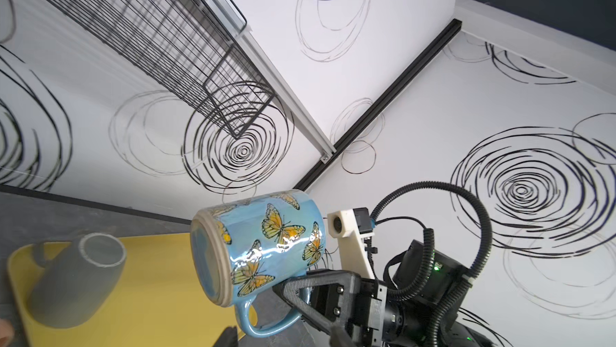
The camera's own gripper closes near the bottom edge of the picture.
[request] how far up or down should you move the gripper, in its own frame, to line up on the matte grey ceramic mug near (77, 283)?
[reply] down 11.3 cm
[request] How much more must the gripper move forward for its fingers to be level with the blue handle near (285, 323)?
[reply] 9.6 cm
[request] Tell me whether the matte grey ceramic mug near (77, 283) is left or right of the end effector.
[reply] left
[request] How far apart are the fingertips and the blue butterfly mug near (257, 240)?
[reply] 10.0 cm
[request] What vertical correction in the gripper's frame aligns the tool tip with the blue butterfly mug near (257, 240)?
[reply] down 2.2 cm
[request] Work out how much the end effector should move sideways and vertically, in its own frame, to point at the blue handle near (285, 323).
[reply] right 0.3 cm; down 11.6 cm
